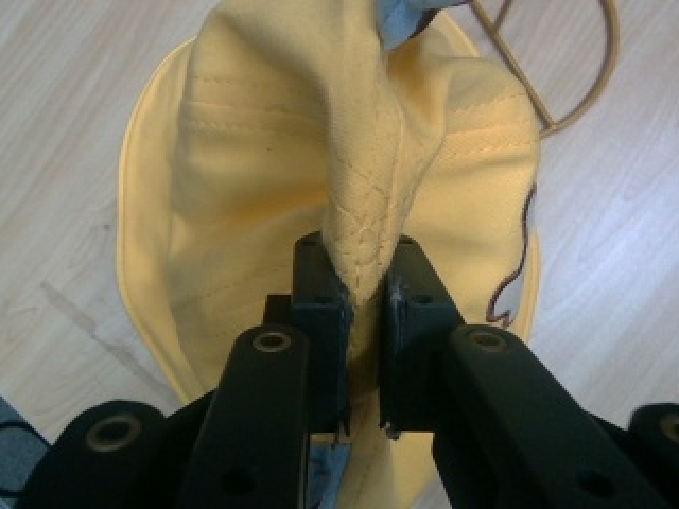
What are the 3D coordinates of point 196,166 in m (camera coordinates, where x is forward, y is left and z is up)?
(0.130, 0.041, 0.025)

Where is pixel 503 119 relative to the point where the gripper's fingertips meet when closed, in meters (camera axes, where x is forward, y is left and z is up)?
(0.013, -0.042, 0.044)

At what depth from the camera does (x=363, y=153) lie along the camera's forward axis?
0.08 metres

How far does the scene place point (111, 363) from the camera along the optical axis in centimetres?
31.2

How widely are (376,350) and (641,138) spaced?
305mm

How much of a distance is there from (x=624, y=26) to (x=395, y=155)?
0.33m

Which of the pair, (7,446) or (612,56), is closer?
(612,56)

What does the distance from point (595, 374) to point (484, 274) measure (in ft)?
0.69

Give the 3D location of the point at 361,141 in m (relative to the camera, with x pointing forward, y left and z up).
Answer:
(0.084, -0.004, 0.021)

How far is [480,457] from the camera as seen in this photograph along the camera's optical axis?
6.4 cm

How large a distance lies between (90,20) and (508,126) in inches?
13.96

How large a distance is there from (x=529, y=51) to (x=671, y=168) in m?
0.12

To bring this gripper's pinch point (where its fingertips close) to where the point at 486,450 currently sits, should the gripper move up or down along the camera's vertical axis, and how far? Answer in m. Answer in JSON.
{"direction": "down", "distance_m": 0.017}

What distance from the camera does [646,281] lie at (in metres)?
0.30

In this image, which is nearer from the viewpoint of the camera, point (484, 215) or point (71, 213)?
point (484, 215)

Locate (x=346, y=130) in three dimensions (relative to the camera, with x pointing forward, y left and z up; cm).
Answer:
(8.5, -0.1, 2.3)

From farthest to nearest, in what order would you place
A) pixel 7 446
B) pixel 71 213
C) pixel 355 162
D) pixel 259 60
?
pixel 7 446
pixel 71 213
pixel 259 60
pixel 355 162

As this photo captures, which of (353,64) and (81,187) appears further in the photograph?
(81,187)

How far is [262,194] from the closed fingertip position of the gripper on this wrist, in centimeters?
3.9

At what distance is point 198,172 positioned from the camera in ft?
0.43

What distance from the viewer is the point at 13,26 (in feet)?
1.14

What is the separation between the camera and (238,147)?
12.4 centimetres

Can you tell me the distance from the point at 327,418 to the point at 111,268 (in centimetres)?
28.7

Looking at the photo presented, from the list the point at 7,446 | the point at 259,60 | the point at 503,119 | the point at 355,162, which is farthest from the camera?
the point at 7,446

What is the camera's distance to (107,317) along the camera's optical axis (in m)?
0.32

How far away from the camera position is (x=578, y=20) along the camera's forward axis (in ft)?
1.06

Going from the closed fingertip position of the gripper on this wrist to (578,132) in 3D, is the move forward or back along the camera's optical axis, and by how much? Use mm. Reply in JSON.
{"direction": "forward", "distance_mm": 201}
